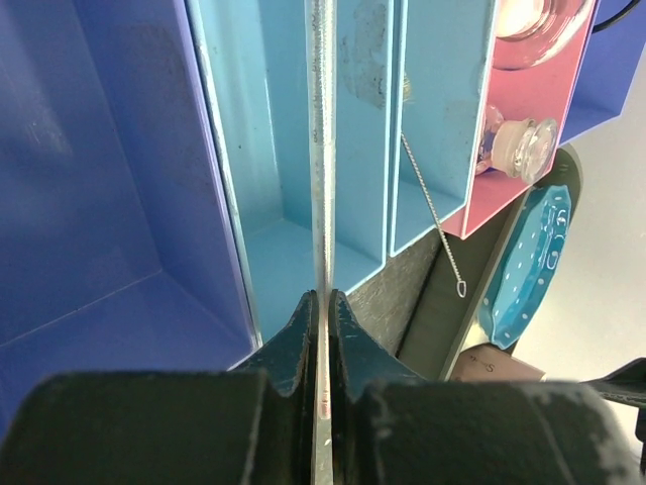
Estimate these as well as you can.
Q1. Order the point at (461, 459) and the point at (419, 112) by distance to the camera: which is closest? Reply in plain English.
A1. Should be the point at (461, 459).

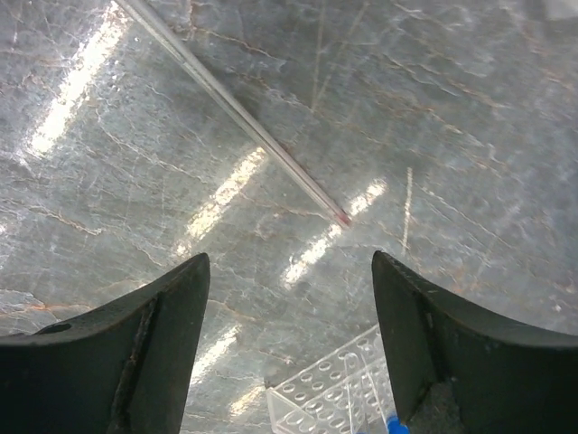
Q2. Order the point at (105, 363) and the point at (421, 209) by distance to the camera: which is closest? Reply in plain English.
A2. Should be the point at (105, 363).

